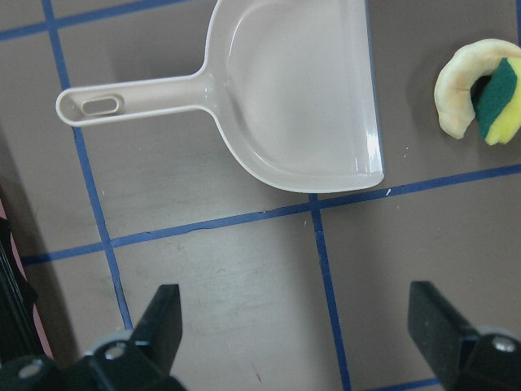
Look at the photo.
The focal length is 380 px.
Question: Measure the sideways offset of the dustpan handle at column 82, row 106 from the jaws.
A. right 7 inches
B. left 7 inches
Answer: B

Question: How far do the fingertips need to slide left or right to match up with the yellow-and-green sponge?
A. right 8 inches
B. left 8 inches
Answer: A

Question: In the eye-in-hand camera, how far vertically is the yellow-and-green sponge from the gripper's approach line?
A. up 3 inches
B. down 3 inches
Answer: A

